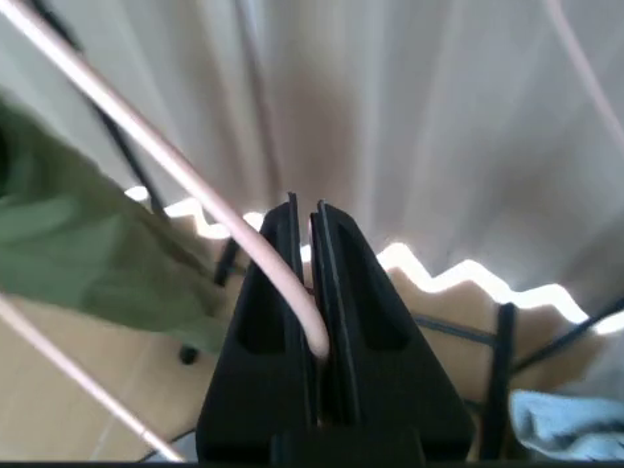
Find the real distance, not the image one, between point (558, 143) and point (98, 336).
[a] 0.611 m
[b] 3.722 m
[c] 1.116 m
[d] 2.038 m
c
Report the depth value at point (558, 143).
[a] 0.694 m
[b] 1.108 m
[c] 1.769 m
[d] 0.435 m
a
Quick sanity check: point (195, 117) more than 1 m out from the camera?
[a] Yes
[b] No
b
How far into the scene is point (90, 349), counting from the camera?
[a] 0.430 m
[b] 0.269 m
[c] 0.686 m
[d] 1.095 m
d
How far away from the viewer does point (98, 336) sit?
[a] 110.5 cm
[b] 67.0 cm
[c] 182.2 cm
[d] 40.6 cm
a
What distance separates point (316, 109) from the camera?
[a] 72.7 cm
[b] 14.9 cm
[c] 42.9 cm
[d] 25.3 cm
a
